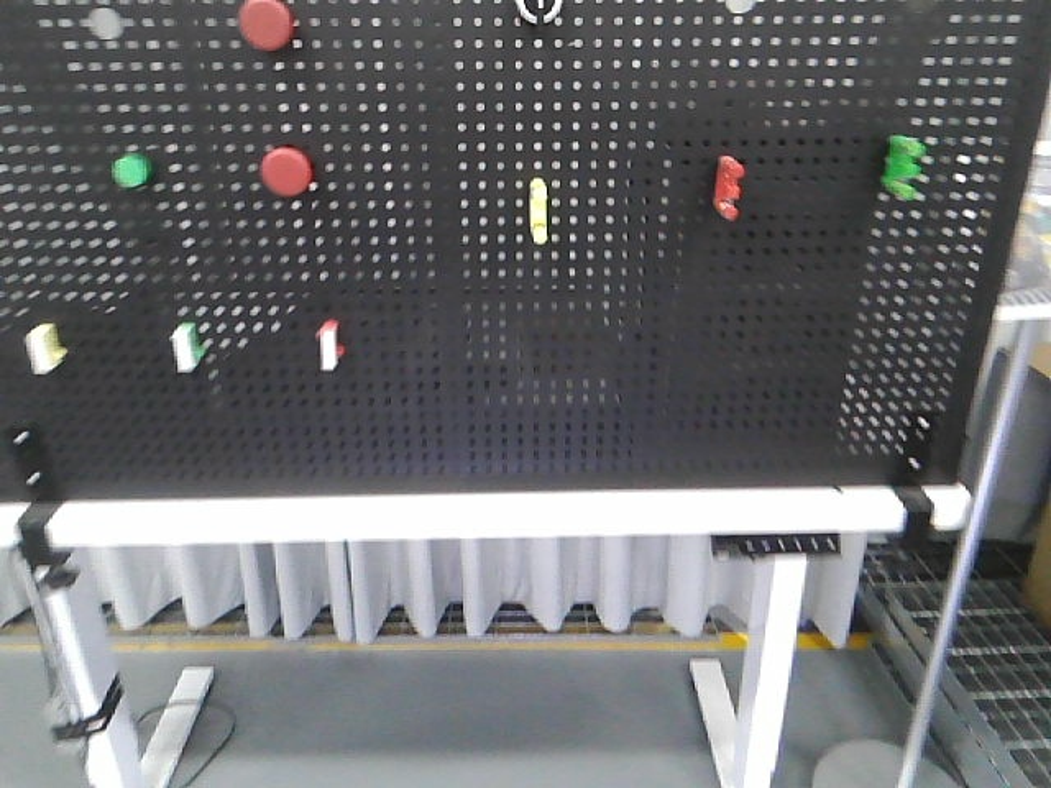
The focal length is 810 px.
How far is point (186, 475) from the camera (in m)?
0.82
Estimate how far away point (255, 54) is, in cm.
64.5
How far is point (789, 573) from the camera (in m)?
1.18
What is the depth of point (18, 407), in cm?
77.1
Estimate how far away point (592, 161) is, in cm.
68.9
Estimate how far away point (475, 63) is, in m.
0.65
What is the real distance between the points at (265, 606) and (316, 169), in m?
1.35
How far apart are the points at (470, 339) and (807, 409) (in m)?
0.34
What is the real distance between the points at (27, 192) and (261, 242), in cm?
19.5
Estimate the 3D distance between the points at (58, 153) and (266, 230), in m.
0.18
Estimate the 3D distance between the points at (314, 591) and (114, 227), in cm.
125.6
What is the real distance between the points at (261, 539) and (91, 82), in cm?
121.8
